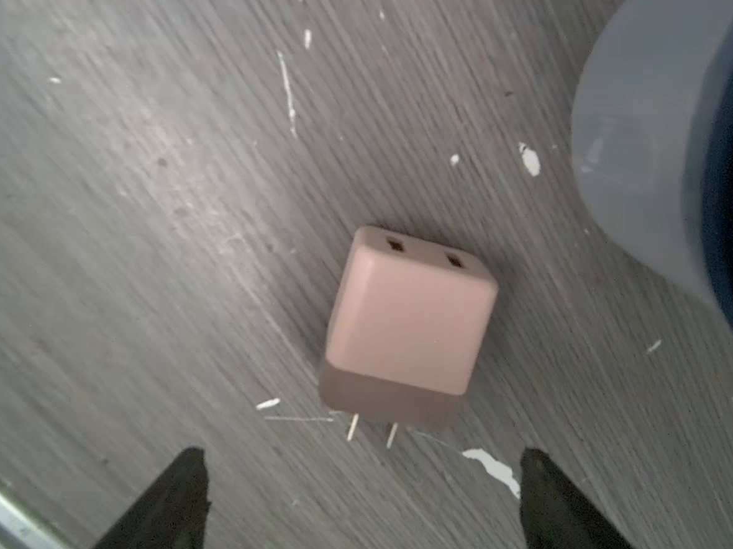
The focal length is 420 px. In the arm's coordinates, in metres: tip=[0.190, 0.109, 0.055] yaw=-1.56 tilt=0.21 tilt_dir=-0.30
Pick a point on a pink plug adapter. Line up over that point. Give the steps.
Pink plug adapter: at (412, 322)
Spot straight below the gripper: (380, 407)
Error right in the image ≈ 0.008 m
Error up in the image ≈ 0.024 m
Image right, in the arm's axes = (cos(yaw), sin(yaw)) = (cos(-1.56), sin(-1.56)) = (0.011, -1.000)
Image up, in the arm's axes = (-sin(yaw), cos(yaw)) = (1.000, 0.011)
Move = error right × image right + error up × image up = 0.008 × (0.011, -1.000) + 0.024 × (1.000, 0.011) = (0.024, -0.008) m
Goal = tip + move = (0.190, 0.109) + (0.024, -0.008) = (0.214, 0.101) m
Length of the move = √(0.024² + (-0.008)²) = 0.025 m
Lined up already (within 0.02 m)? 0.025 ≥ 0.02, so no
